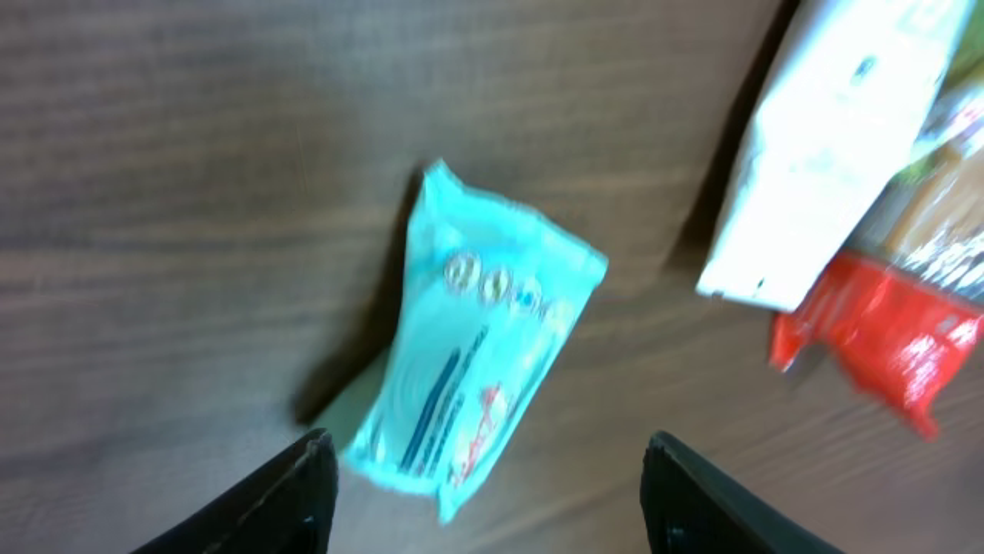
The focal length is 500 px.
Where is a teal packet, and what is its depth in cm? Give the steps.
Location: (503, 276)
Edges: (367, 478), (525, 206)
Apparent span = sqrt((525 - 367)^2 + (478 - 206)^2) = 315 px
Actual span: about 10.9 cm
Depth = focal length * actual span / apparent span = 500 * 10.9 / 315 = 17.3 cm
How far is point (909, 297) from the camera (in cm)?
23.1
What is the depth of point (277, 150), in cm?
16.4
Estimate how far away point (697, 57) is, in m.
0.208
